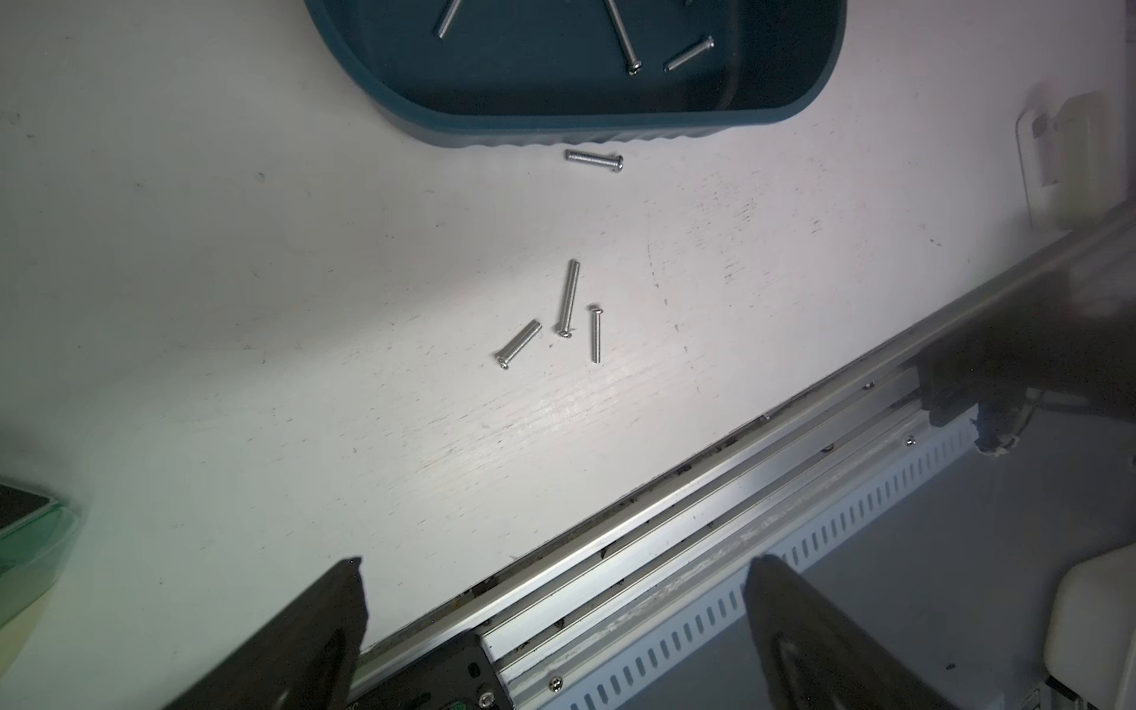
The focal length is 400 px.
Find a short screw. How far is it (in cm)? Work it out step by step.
Position in the image: (609, 161)
Edge pixels: (565, 157), (622, 164)
Size in the image = sqrt((622 - 565)^2 + (164 - 157)^2) = 57 px
True size ≈ 3.4 cm
Distance from the camera = focal length * true size / size in the image = 400 * 3.4 / 57 = 23.9 cm
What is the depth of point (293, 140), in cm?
19.0
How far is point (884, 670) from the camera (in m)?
0.061
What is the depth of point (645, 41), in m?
0.235
